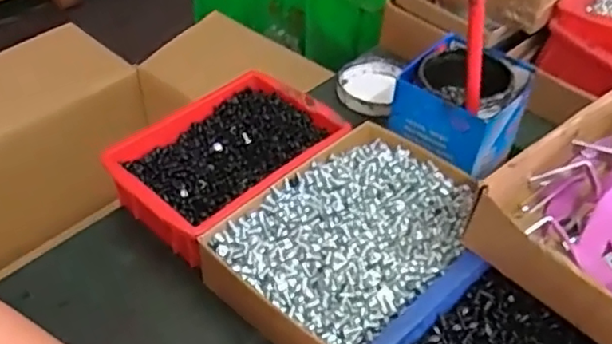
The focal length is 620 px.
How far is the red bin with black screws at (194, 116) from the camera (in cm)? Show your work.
Opposite edges: (151, 231), (305, 93)
Physical size ~ 19.0 cm
Size in pixels = sqrt((305 - 151)**2 + (231 - 93)**2) = 207 px
Depth = focal length * physical size / size in pixels = 620 * 19.0 / 207 = 56.9 cm
